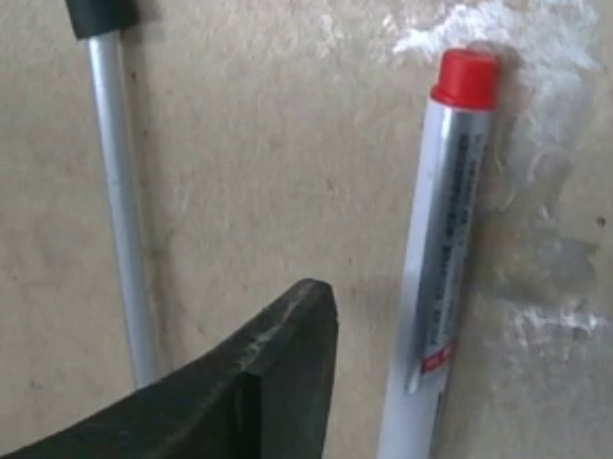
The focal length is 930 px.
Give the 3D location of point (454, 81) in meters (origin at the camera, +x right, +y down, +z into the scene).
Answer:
(0.023, -0.023, 0.140)

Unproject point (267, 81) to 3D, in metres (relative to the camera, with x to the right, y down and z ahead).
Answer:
(-0.006, -0.026, 0.167)

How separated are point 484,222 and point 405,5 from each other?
0.127 ft

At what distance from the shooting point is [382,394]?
17.9cm

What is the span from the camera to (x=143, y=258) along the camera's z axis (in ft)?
0.638

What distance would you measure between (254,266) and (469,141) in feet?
0.185

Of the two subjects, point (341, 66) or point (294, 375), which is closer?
point (294, 375)

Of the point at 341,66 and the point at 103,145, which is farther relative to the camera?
the point at 103,145

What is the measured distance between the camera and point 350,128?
0.162 m

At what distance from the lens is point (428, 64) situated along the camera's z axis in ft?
0.497

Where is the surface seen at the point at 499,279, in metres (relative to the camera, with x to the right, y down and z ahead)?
(0.034, 0.009, 0.158)

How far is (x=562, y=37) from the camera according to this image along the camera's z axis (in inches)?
5.48

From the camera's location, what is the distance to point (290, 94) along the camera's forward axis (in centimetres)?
16.6

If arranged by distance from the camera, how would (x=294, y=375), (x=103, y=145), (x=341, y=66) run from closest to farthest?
(x=294, y=375) < (x=341, y=66) < (x=103, y=145)

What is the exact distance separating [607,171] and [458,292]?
0.117 feet

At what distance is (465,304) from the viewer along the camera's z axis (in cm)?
16.3

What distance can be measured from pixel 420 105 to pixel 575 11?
31 mm

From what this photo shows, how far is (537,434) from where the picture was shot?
0.165m

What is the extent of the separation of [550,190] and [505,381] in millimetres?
38

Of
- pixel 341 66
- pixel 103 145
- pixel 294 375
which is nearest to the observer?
pixel 294 375

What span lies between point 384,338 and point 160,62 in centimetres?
6.5

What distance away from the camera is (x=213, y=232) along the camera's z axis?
0.184 m
